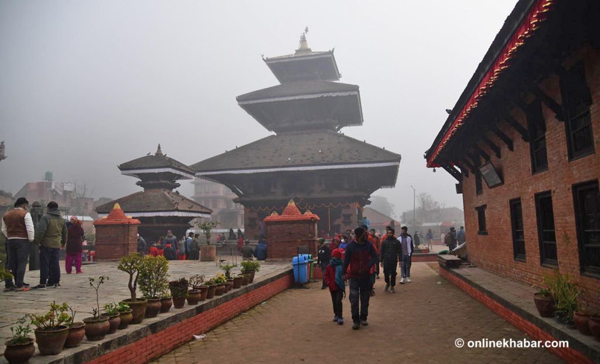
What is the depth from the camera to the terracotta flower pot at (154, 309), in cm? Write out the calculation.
Edges: (153, 298), (153, 317)
True span parallel to the image plane ~ 27.0 cm
Span in the image = 317 - 298 = 19 px
Focal length ~ 410 px
Distance from the camera = focal length * true span / span in the image = 410 * 27.0 / 19 = 582.6 cm
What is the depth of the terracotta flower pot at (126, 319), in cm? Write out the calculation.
Edges: (126, 311), (125, 328)
True span parallel to the image plane ~ 22.0 cm
Span in the image = sqrt((126 - 125)**2 + (328 - 311)**2) = 17 px
Distance from the camera = focal length * true span / span in the image = 410 * 22.0 / 17 = 530.6 cm
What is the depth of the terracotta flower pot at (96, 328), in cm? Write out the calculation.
Edges: (84, 326), (109, 326)
True span parallel to the image plane ~ 28.4 cm
Span in the image = 109 - 84 = 25 px
Distance from the camera = focal length * true span / span in the image = 410 * 28.4 / 25 = 465.8 cm
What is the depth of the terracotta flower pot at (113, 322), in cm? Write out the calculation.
Edges: (114, 314), (113, 333)
True span parallel to the image plane ~ 22.8 cm
Span in the image = sqrt((114 - 113)**2 + (333 - 314)**2) = 19 px
Distance from the camera = focal length * true span / span in the image = 410 * 22.8 / 19 = 492.0 cm
